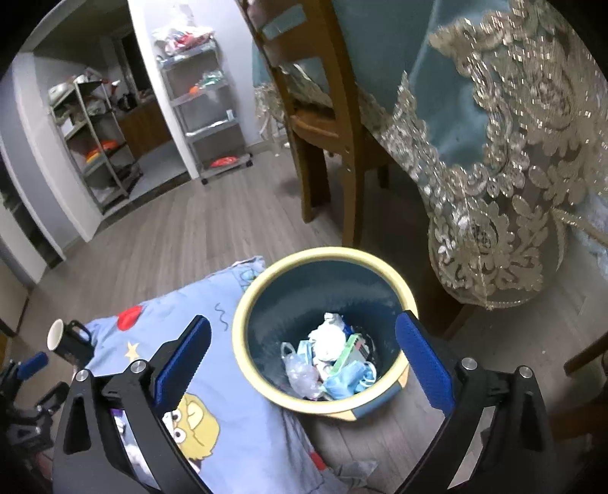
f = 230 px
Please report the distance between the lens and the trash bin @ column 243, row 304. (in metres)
around 0.34 m
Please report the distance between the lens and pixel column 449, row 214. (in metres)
around 0.22 m
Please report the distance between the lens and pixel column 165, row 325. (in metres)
around 0.38 m
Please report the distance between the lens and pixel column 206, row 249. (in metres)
around 0.89 m
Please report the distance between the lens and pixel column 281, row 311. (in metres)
around 0.43 m
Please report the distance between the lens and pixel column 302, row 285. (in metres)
around 0.42 m
